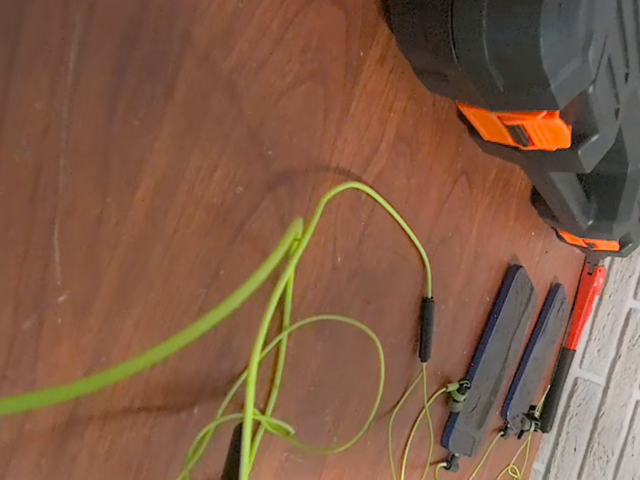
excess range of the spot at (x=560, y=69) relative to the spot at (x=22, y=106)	40 mm
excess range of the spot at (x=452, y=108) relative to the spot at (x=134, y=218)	108 mm
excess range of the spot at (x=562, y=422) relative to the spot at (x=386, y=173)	458 mm
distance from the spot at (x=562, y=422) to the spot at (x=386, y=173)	631 mm
